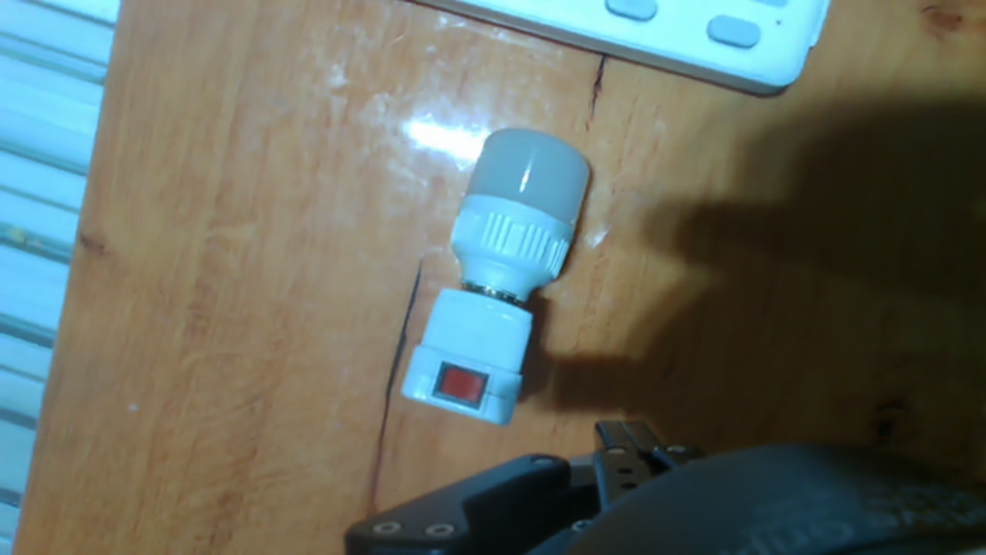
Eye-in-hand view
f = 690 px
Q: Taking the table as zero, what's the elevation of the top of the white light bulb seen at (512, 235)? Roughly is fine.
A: 0.08 metres
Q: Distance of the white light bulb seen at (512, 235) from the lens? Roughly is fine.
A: 0.27 metres
